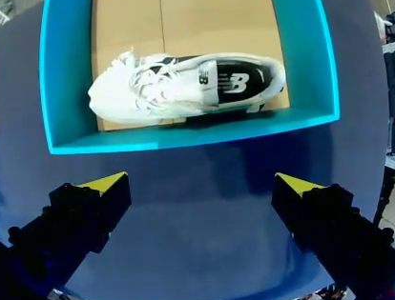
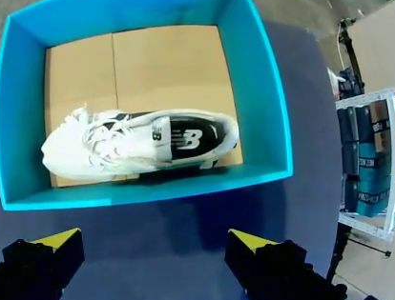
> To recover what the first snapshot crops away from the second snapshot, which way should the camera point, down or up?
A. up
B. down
A
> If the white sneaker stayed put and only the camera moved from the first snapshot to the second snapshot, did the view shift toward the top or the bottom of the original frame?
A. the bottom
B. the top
B
